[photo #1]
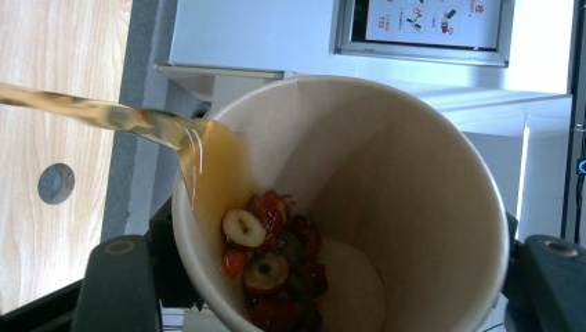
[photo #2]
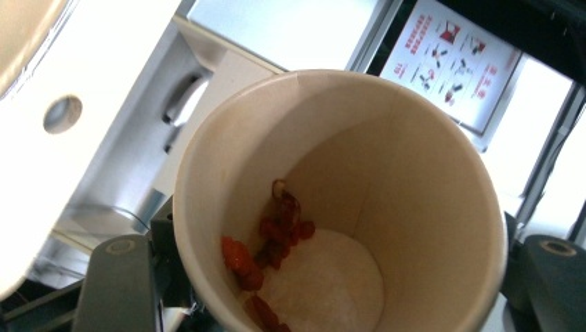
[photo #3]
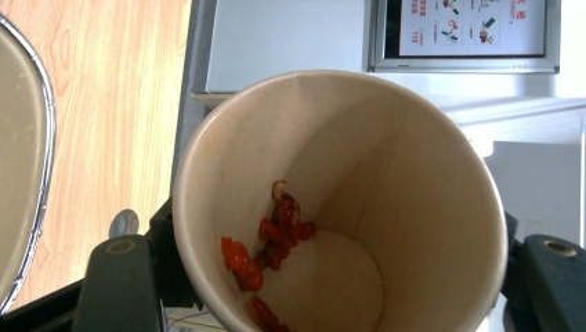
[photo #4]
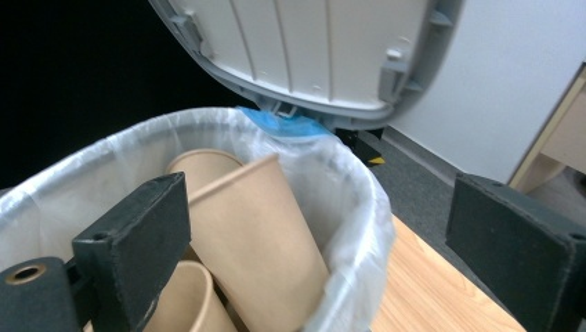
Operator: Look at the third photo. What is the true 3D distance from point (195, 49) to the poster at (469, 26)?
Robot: 1.32 metres
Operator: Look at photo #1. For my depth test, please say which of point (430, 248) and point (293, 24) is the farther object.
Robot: point (293, 24)
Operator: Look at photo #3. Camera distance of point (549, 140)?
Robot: 1.83 metres
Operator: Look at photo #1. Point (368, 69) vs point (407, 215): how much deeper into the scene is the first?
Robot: 1.30 metres
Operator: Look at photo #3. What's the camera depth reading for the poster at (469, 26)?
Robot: 1.34 metres
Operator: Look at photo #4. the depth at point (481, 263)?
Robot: 0.08 metres
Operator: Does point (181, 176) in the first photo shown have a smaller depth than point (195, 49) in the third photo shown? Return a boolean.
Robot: true
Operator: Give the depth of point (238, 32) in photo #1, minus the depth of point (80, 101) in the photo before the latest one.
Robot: 1.18 metres
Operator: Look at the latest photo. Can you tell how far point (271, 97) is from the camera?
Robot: 0.24 metres
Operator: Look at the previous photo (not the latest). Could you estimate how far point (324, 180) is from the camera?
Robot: 0.14 metres
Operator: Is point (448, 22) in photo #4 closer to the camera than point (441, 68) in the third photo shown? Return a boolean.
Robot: true
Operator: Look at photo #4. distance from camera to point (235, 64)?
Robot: 0.23 metres
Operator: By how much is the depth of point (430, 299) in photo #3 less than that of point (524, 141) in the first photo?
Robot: 1.59 metres
